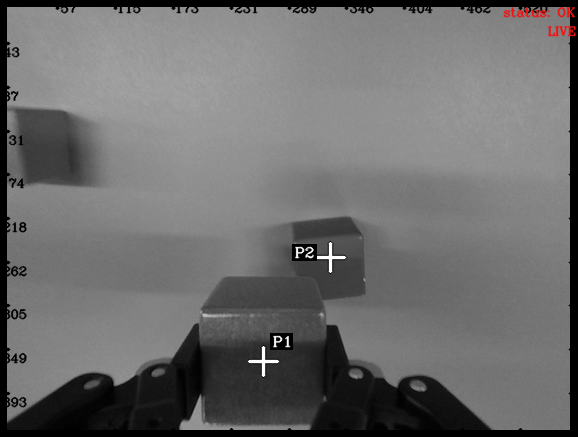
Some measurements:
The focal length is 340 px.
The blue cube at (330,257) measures 0.05 m across.
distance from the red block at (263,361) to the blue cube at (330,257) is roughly 0.12 m
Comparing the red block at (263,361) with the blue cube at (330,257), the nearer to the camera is the red block.
